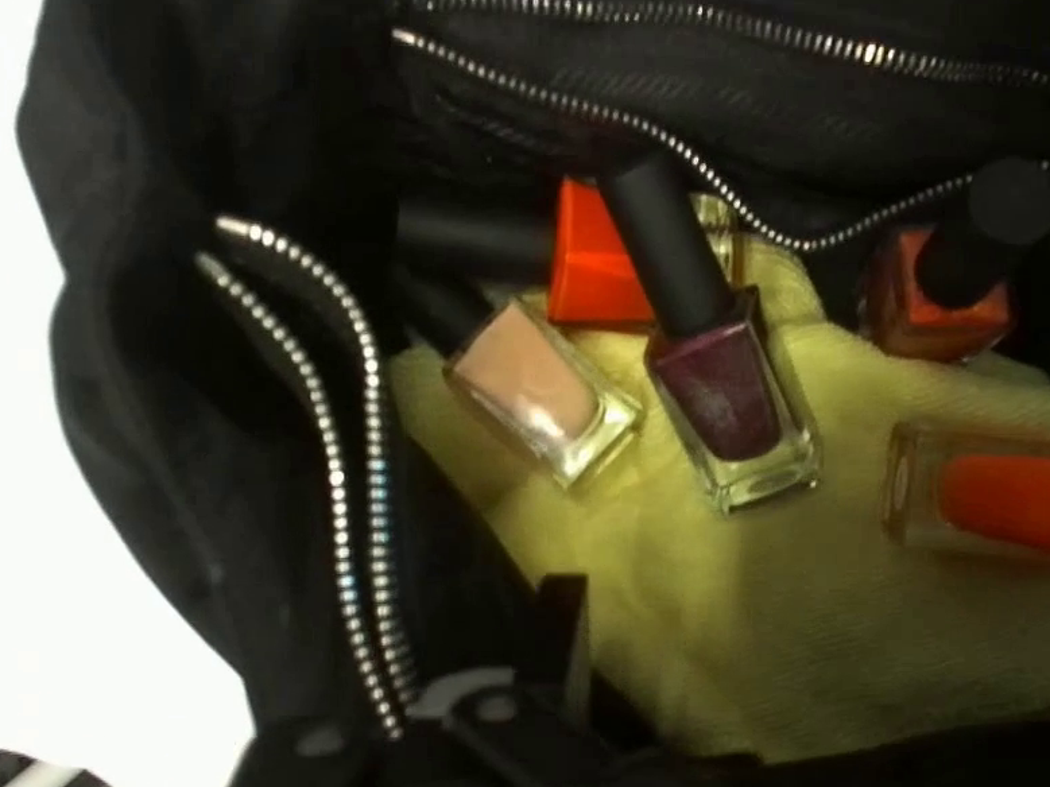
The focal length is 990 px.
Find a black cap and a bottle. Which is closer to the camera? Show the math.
Black cap: at (1003, 220), depth ≈ 18.6 cm
Bottle: at (746, 431), depth ≈ 21.8 cm
Compare the depths: 18.6 < 21.8
Answer: black cap
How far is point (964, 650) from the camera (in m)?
0.232
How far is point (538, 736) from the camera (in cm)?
11.0
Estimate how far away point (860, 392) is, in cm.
23.4
